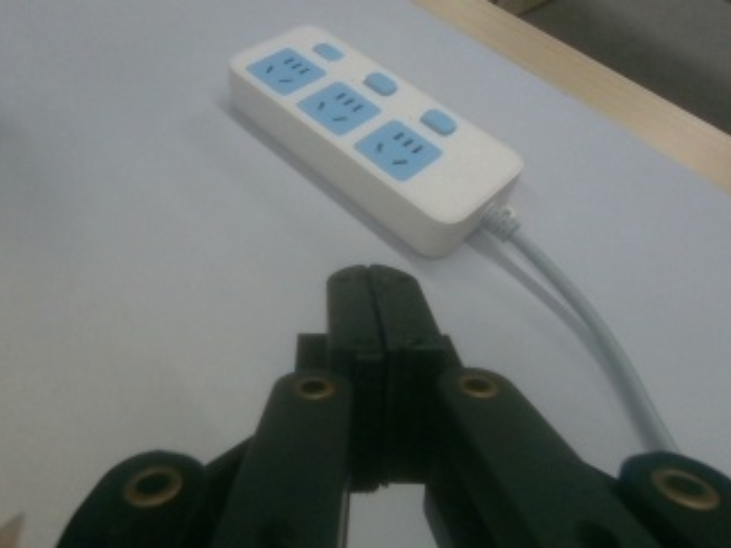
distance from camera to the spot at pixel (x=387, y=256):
25.3 cm
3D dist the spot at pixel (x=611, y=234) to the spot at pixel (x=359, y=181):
14.3 cm
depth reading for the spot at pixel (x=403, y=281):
12.2 cm
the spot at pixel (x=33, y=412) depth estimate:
18.4 cm
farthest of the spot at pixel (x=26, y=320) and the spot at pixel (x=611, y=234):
the spot at pixel (x=611, y=234)
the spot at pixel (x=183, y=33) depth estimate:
33.6 cm
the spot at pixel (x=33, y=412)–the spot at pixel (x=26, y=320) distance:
4.3 cm
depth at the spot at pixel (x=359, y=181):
25.3 cm
